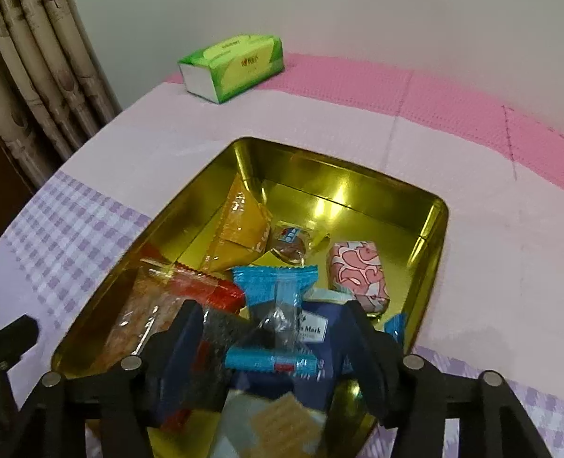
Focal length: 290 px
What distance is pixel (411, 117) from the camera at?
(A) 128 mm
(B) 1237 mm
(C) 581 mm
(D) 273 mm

D

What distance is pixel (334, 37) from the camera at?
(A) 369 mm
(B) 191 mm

A

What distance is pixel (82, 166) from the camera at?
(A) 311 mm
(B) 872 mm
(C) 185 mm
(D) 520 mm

A

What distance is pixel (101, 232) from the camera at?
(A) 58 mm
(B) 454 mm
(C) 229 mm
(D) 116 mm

C

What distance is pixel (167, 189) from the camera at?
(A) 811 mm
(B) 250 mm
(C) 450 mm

B

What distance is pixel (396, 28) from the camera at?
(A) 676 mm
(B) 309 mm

B

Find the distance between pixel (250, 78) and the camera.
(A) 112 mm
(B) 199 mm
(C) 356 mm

C

